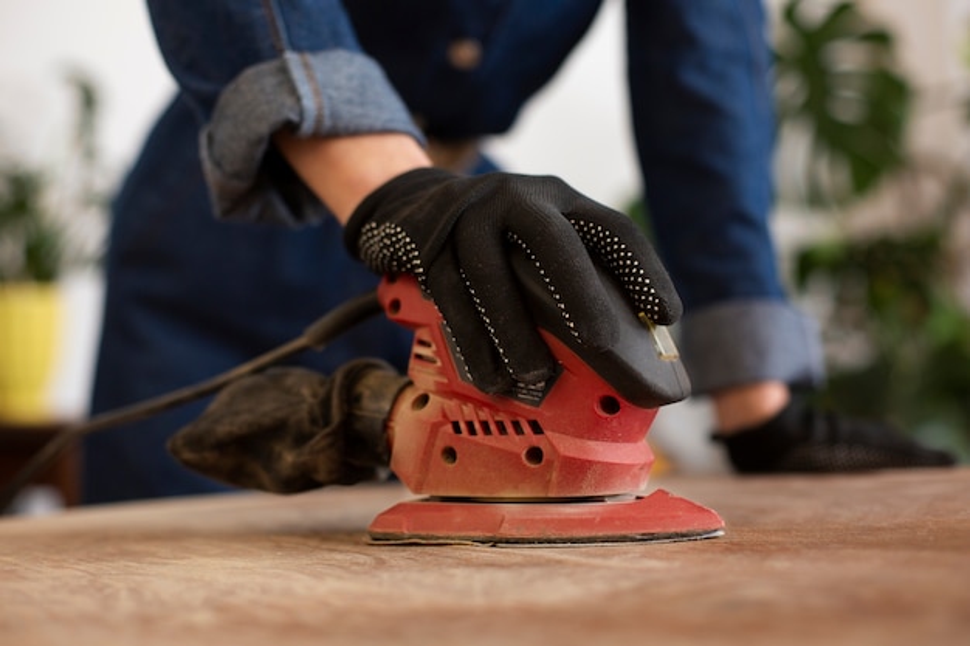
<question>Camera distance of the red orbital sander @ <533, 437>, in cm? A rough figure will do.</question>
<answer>The depth is 76 centimeters.</answer>
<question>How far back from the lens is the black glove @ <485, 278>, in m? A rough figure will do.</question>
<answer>Close to 0.75 meters.</answer>
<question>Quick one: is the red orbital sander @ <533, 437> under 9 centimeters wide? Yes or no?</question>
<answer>No.</answer>
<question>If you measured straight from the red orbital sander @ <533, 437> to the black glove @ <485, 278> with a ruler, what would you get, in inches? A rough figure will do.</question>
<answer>Somewhere around 3 inches.</answer>
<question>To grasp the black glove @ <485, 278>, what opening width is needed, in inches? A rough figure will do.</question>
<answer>Just about 3 inches.</answer>
